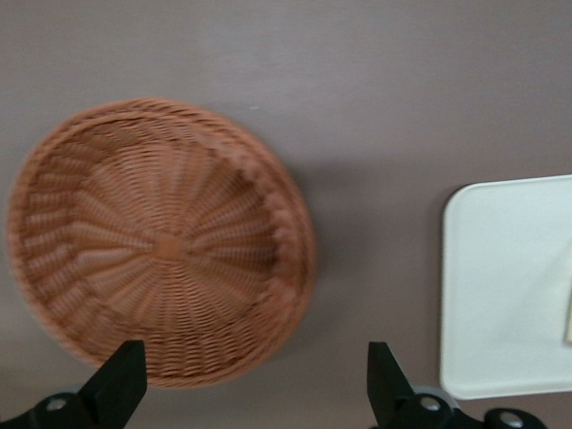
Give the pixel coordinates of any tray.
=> [510, 290]
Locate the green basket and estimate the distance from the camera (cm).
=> I'd need a view that shows the green basket, and this one doesn't.
